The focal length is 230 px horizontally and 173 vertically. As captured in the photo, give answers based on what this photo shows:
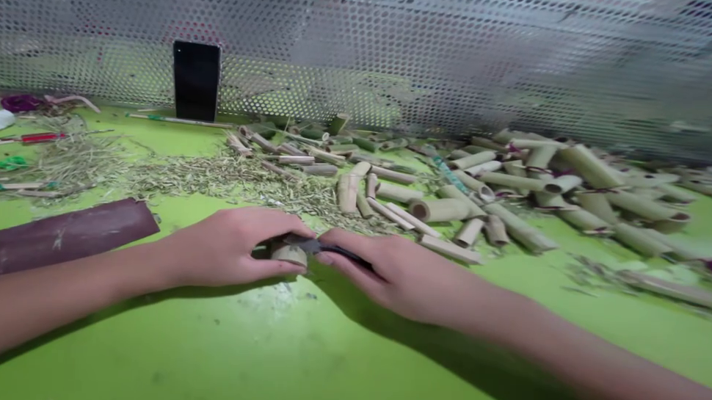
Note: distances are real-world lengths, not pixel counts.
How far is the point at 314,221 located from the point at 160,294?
0.637 feet

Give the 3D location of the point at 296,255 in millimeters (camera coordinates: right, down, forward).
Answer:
(-51, 69, 222)

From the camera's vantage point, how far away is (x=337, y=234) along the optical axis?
0.238 metres

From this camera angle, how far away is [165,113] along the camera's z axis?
328mm

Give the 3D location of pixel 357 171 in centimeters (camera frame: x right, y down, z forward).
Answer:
(0.3, -5.8, 40.4)

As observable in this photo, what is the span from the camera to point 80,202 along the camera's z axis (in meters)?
0.168

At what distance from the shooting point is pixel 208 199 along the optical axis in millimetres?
257

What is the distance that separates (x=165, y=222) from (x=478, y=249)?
1.257 ft

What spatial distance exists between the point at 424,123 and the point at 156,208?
0.554 metres

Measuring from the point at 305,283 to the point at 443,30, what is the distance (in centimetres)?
47.6

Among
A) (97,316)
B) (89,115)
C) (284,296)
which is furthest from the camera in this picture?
(89,115)

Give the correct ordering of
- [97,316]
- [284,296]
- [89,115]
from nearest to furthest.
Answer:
[97,316]
[284,296]
[89,115]

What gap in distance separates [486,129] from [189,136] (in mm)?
604

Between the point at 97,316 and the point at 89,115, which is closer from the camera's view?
the point at 97,316

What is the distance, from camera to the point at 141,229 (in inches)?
7.34

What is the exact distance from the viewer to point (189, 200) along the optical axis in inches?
9.52

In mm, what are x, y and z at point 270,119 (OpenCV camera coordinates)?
(-146, -205, 416)

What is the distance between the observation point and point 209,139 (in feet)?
1.092

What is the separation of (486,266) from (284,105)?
1.432ft

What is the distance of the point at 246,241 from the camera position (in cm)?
17.6

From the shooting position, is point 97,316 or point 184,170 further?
point 184,170

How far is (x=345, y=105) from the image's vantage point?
46.7 cm
